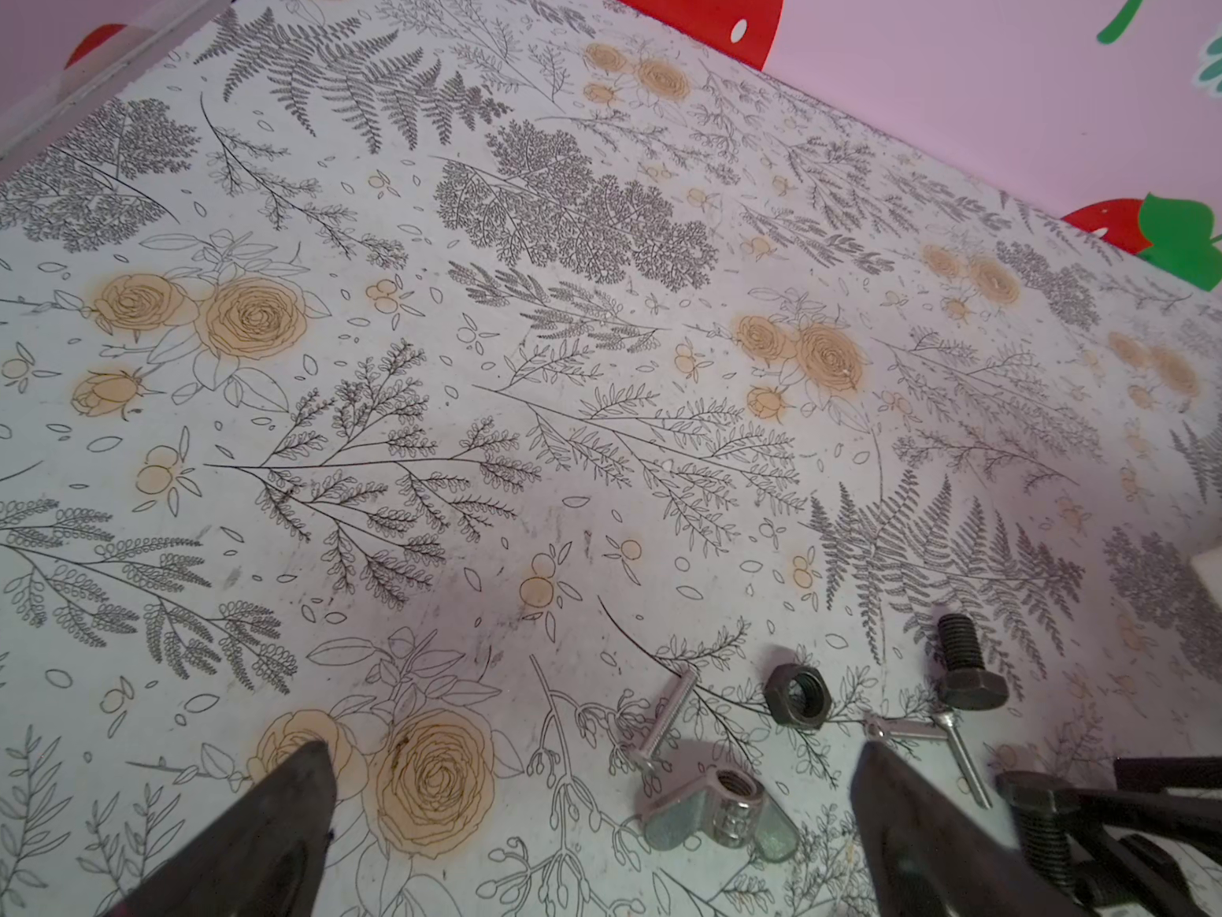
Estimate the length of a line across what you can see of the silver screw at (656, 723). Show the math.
Physical size ≈ 3.7 cm
Endpoints: (637, 766), (683, 668)
Apparent size = √((683 − 637)² + (766 − 668)²) = 108 px
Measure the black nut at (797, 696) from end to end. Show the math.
Physical size ≈ 2.5 cm
Endpoints: (764, 692), (831, 701)
Apparent size = √((831 − 764)² + (701 − 692)²) = 68 px
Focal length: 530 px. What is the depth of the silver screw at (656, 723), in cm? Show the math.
Distance = focal length × physical size ÷ apparent size = 530 × 3.7 ÷ 108 = 18.2 cm
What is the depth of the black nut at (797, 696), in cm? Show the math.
Distance = focal length × physical size ÷ apparent size = 530 × 2.5 ÷ 68 = 19.5 cm
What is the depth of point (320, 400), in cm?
21.3
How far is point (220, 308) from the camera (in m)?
0.219
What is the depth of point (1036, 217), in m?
0.409
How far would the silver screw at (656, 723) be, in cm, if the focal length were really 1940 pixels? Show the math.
Distance = focal length × physical size ÷ apparent size = 1940 × 3.7 ÷ 108 = 66.5 cm
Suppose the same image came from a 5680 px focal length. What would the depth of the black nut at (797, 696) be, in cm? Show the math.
Distance = focal length × physical size ÷ apparent size = 5680 × 2.5 ÷ 68 = 208.8 cm
